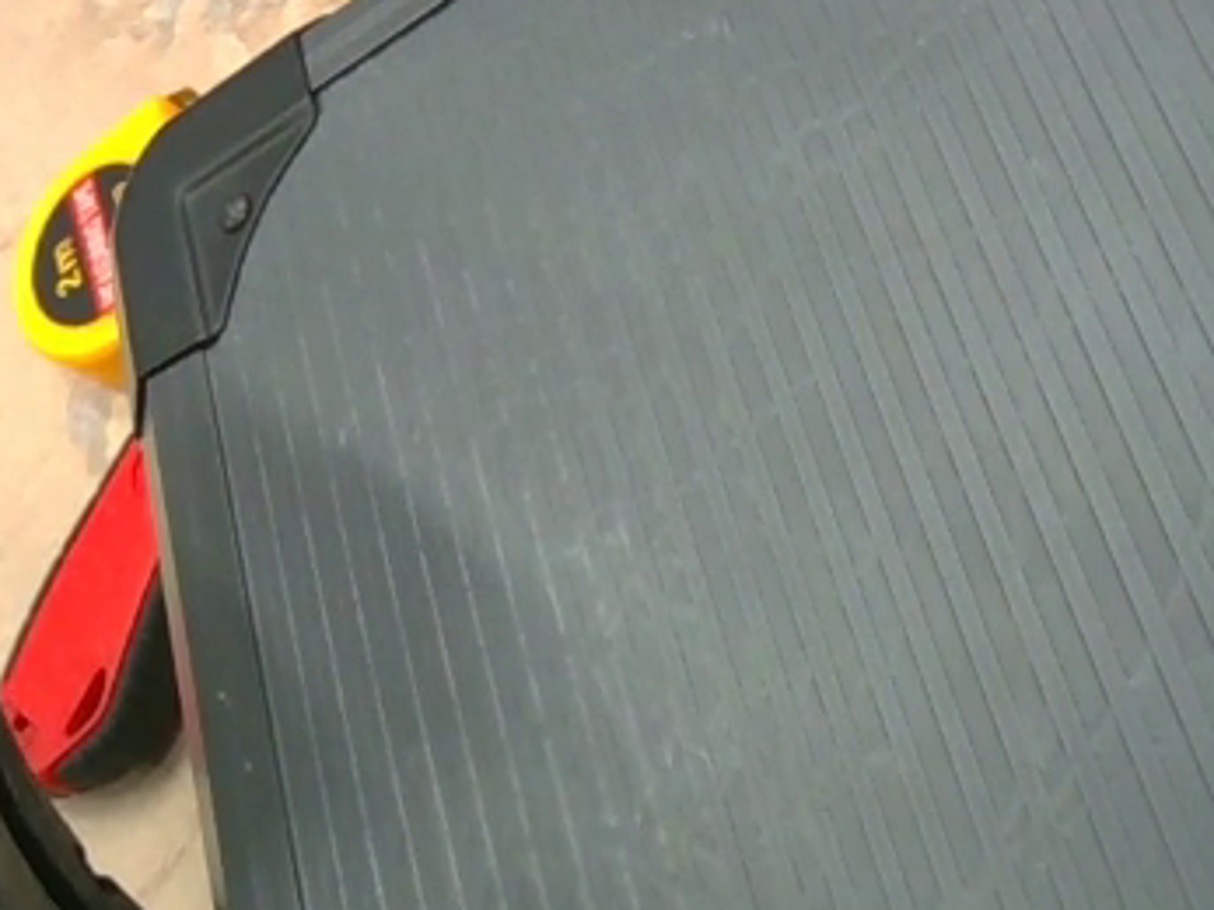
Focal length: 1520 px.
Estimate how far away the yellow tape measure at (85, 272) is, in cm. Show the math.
Actual span ≈ 5.9 cm
Edges: (66, 363), (117, 123)
Apparent span = √((117 - 66)² + (363 - 123)²) = 245 px
Distance from the camera = focal length × actual span / apparent span = 1520 × 5.9 / 245 = 36.6 cm
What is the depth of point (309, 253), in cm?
19.1
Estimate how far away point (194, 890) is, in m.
0.316
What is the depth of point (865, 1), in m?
0.160
